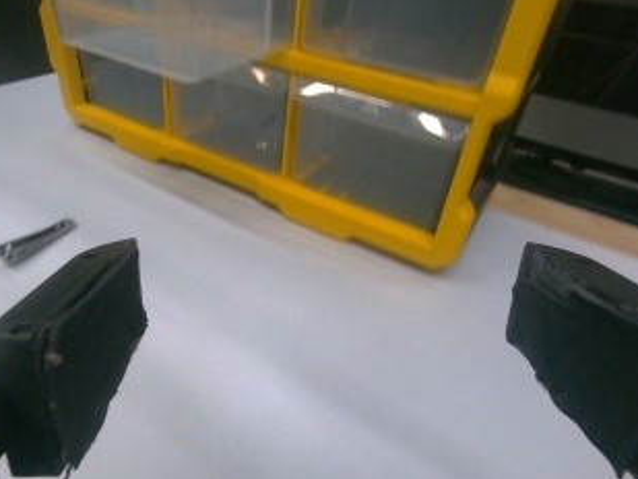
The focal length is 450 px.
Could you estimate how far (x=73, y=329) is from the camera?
0.213ft

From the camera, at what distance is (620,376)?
72 mm

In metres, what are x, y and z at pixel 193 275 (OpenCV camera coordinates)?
(-0.081, 0.023, 0.281)

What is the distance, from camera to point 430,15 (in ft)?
0.794

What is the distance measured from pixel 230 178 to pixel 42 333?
12.18 inches

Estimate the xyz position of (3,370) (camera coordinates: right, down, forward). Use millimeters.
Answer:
(-44, 18, 58)

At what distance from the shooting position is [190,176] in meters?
0.380

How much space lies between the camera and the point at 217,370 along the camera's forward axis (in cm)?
22.7

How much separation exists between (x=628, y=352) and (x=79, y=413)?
0.277 ft

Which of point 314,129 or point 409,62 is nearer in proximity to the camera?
point 409,62

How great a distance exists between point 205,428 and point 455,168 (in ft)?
0.647

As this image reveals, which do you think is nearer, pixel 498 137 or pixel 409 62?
pixel 409 62

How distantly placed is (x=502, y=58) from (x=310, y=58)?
111 millimetres

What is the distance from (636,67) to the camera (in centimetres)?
136.4

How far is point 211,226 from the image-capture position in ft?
1.072

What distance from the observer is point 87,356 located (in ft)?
0.228

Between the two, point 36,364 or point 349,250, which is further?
point 349,250

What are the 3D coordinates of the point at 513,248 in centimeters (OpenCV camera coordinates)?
(14.3, 0.7, 34.6)

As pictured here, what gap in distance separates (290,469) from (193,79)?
7.67 inches

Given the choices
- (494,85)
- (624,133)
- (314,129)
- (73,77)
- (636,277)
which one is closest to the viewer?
(494,85)

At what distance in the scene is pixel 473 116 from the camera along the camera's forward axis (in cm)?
24.9

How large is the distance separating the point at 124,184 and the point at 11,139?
146mm

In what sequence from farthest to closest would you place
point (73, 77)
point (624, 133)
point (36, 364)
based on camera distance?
point (624, 133) > point (73, 77) > point (36, 364)
